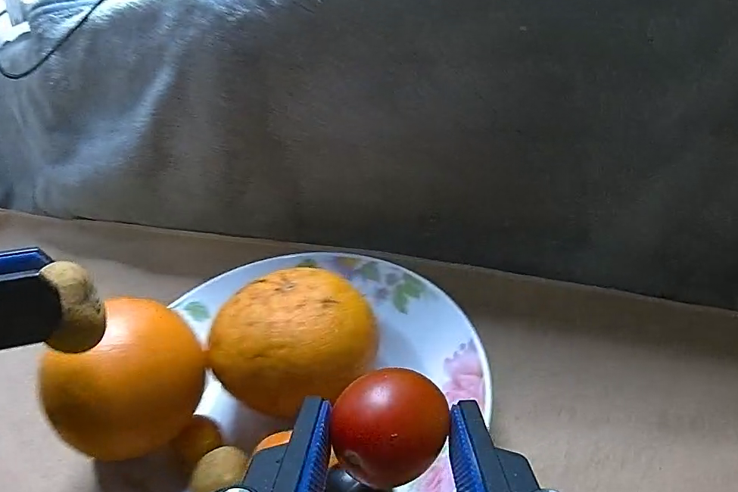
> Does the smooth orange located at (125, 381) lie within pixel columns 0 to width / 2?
yes
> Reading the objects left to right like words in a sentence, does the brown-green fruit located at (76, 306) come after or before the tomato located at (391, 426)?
before
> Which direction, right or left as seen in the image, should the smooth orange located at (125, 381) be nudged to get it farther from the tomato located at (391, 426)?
left
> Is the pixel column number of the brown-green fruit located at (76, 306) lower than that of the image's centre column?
yes
